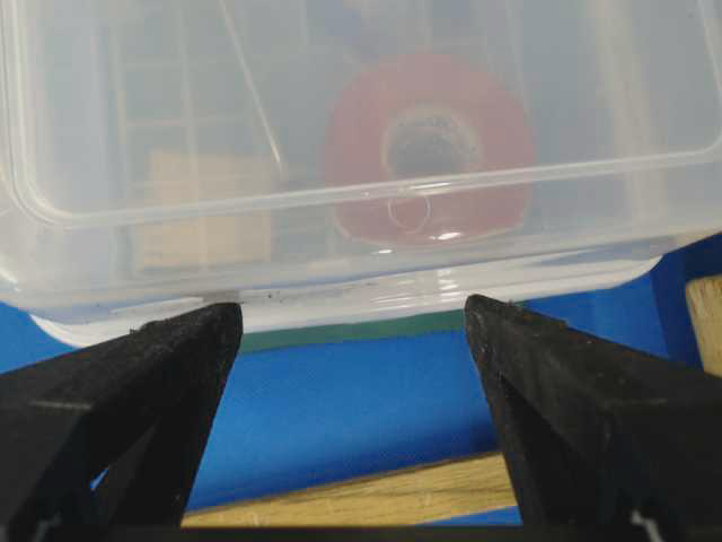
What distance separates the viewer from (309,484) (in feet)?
0.906

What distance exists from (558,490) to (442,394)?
0.552 ft

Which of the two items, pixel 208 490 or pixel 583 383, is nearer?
pixel 583 383

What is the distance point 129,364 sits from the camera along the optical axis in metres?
0.104

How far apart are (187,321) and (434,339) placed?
0.172 m

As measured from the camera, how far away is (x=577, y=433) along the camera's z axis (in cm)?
9.1

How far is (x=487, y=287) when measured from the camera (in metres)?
0.223

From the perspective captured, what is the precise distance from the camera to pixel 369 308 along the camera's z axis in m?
0.219

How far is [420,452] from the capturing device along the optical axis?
0.281 metres

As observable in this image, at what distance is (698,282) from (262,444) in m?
0.174

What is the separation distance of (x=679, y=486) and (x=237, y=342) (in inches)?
3.79

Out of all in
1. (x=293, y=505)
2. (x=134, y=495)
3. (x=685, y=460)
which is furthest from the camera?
(x=293, y=505)

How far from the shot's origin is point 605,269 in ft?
0.748

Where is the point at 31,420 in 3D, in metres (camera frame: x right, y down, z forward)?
(-0.037, 0.016, 0.084)

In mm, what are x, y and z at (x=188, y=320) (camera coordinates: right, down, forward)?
(-30, 7, 129)

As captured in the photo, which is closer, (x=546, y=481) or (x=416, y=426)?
(x=546, y=481)

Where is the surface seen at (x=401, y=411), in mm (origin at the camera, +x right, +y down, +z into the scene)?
(17, 50, 283)

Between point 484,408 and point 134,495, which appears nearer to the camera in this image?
point 134,495

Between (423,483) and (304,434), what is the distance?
48 millimetres

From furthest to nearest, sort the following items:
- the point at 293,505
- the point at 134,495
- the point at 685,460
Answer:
the point at 293,505, the point at 134,495, the point at 685,460

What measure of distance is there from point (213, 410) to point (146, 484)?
0.023 m

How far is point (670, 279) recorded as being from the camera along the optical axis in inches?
11.82

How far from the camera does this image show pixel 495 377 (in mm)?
131
